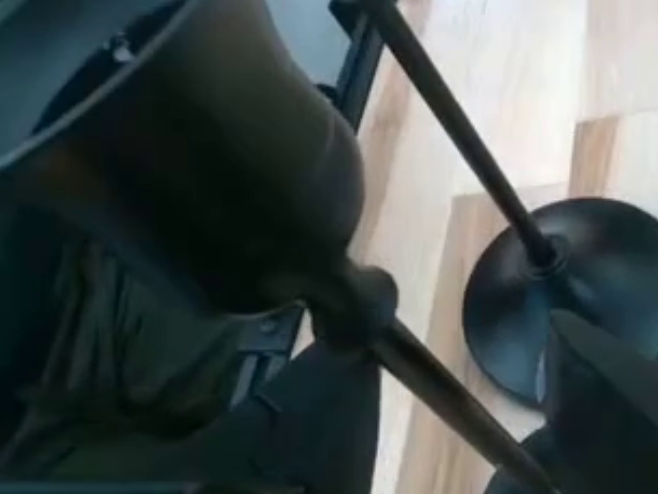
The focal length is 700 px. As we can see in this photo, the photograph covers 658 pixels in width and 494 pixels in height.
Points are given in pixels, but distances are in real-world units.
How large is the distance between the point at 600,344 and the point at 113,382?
1.864ft

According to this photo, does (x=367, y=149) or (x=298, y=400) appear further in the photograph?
(x=367, y=149)

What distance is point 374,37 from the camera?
0.332 meters

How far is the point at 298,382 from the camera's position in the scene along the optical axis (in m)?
0.079

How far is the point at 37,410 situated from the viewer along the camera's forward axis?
0.603 metres

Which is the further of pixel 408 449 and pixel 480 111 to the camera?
pixel 480 111

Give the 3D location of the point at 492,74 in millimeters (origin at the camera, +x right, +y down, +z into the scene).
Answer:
(65, -68, 272)

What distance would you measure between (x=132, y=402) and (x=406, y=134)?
1.313 feet

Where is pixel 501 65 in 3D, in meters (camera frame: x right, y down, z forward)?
(0.069, -0.072, 0.272)

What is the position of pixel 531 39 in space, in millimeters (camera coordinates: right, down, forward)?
(81, -82, 269)

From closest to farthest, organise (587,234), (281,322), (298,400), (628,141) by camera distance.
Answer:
(298,400)
(587,234)
(628,141)
(281,322)

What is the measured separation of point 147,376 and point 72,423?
85 mm

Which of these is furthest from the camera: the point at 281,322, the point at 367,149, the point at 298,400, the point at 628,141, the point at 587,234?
the point at 367,149

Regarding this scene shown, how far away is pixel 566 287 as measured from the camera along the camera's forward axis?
0.183 metres

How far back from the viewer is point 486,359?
198mm

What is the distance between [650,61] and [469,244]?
9.0cm

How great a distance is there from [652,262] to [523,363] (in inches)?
1.75

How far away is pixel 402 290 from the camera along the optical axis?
0.786 feet

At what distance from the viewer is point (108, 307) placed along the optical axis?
0.621 meters

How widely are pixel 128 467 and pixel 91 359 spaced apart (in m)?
0.096

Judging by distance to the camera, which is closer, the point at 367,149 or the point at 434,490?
the point at 434,490

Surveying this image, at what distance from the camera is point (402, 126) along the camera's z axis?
28.6cm

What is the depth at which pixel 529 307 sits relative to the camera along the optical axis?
18.9 centimetres
